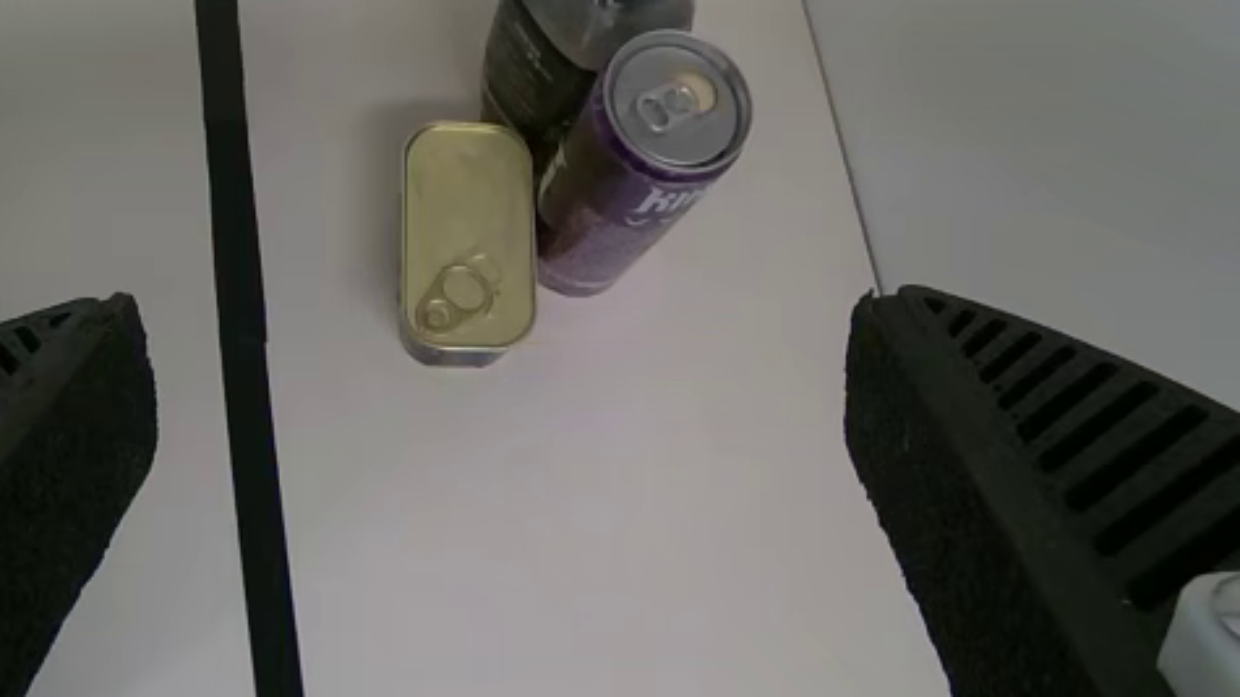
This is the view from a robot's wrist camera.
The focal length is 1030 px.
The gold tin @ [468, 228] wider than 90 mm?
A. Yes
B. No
B
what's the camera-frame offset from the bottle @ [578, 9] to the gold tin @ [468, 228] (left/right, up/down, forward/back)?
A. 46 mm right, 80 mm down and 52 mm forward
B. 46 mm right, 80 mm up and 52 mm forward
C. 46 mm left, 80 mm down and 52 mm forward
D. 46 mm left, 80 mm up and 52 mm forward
C
